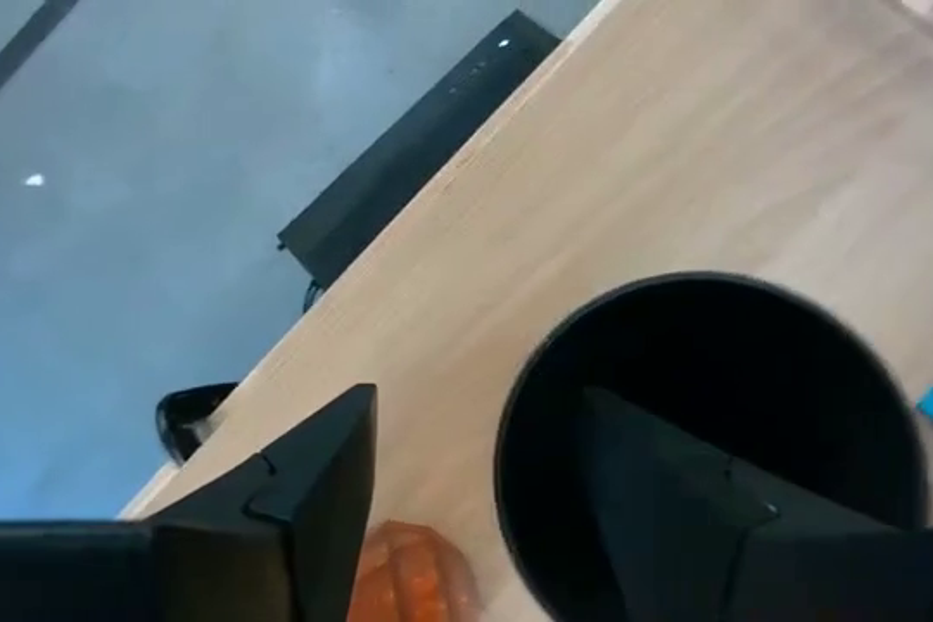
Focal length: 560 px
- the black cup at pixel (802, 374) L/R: right
